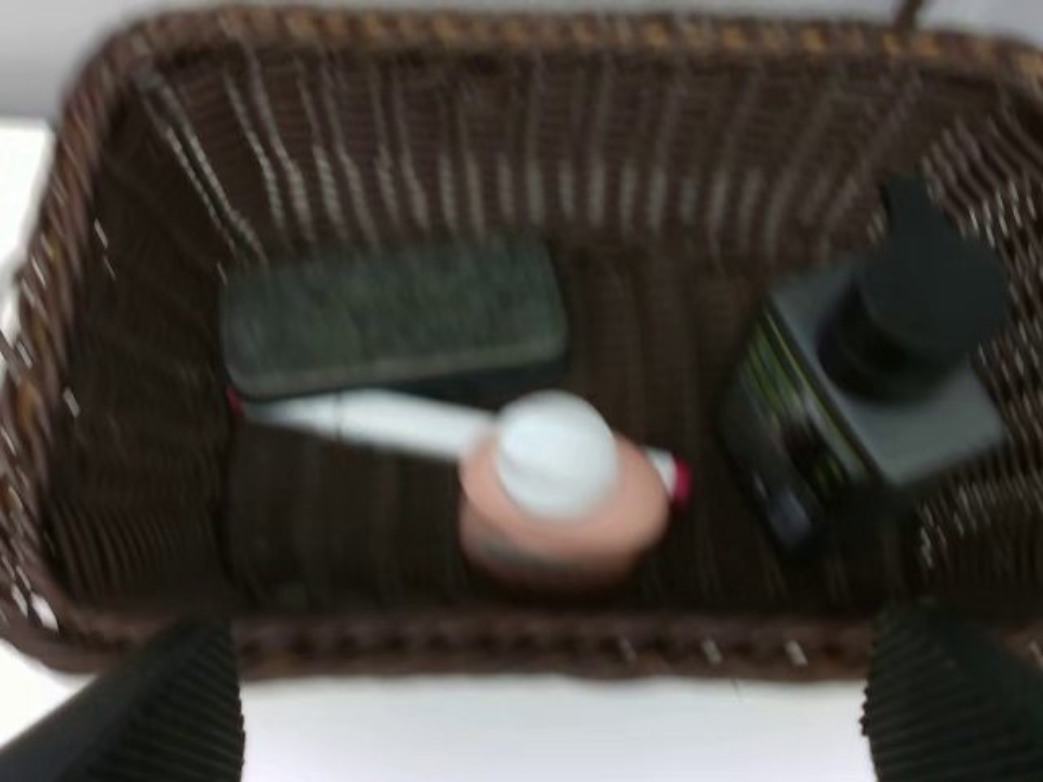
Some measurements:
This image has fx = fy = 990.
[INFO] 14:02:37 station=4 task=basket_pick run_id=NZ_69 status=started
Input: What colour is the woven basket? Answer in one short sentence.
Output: The basket is dark brown.
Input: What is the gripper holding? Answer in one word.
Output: Nothing
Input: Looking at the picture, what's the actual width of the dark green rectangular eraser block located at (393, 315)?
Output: ~5.5 centimetres
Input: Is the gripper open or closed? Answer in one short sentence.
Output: The gripper is open.
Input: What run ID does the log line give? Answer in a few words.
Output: Run ID NZ_69
